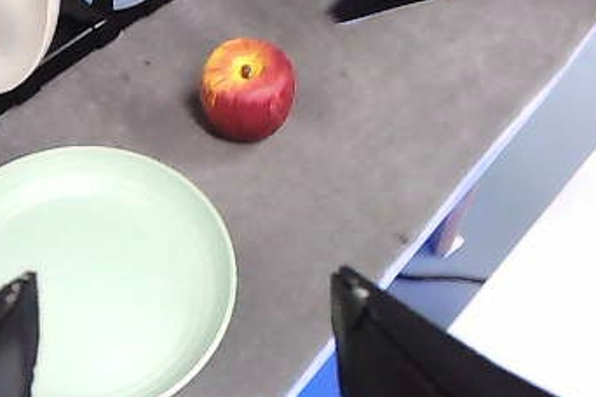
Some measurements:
[INFO] distance from fingertips to the apple: 44.6 cm
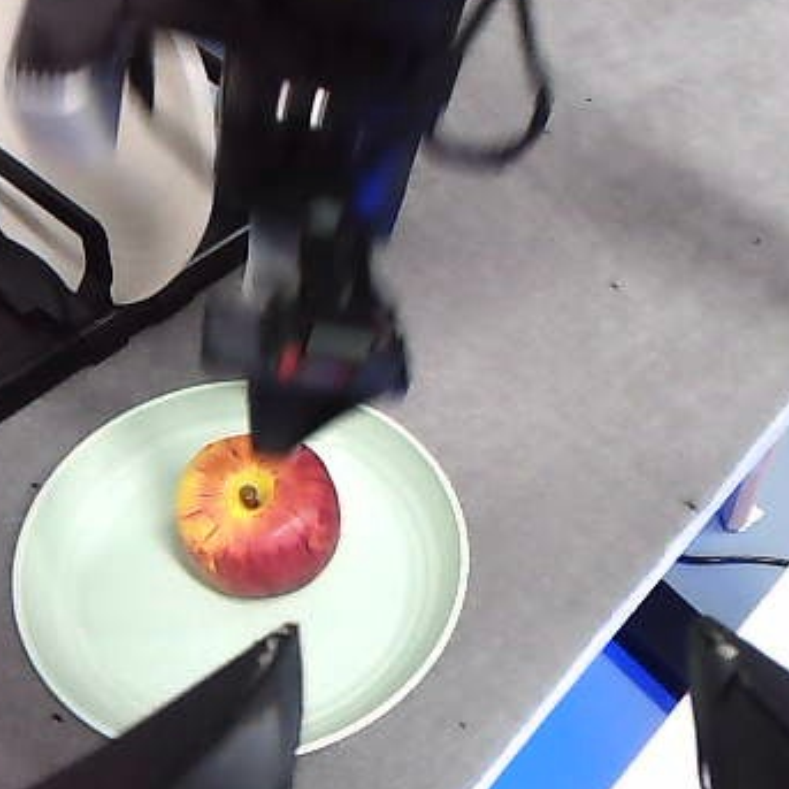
[INFO] distance from fingertips to the green plate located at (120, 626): 38.0 cm
